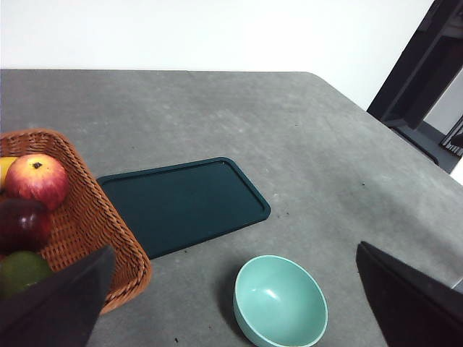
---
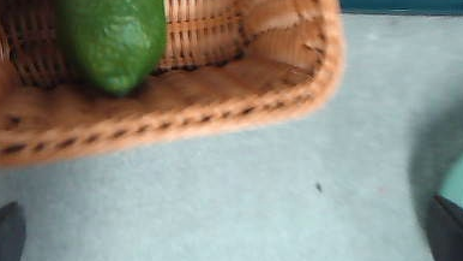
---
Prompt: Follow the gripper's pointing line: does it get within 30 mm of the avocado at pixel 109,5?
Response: no

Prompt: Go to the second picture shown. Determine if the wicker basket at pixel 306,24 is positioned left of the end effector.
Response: no

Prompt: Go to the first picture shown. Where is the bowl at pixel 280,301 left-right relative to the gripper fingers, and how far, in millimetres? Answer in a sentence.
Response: That's 58 mm to the right.

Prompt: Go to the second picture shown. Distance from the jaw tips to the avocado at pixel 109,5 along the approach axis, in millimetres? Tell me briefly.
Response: Looks like 140 mm.

